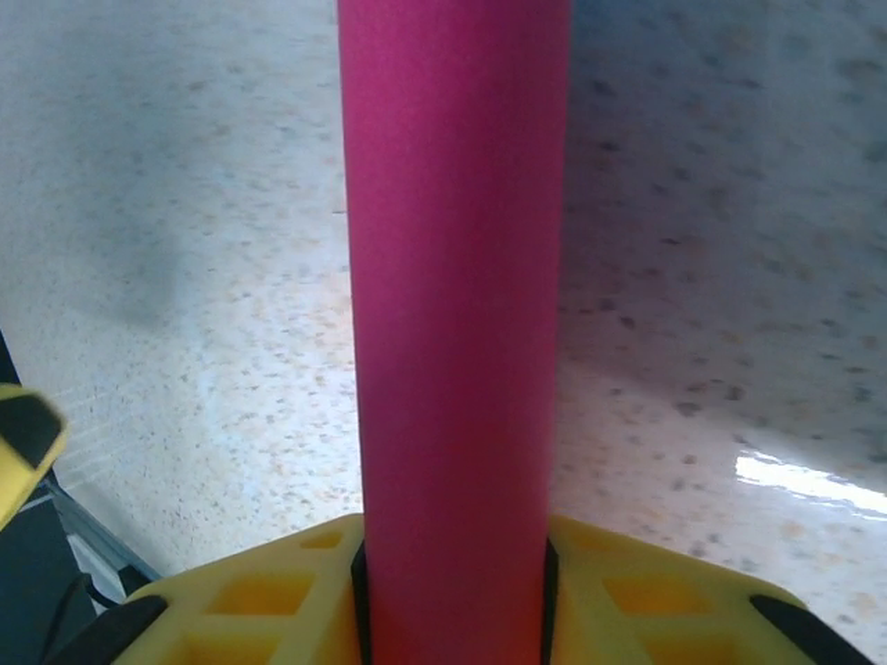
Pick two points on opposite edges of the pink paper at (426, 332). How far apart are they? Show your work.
True size ~ 2.5 cm
Opposite edges: (355, 332), (555, 332)
Size in the image = 555 - 355 = 200 px
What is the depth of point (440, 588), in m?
0.070
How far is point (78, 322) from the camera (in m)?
0.352
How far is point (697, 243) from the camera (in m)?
0.100
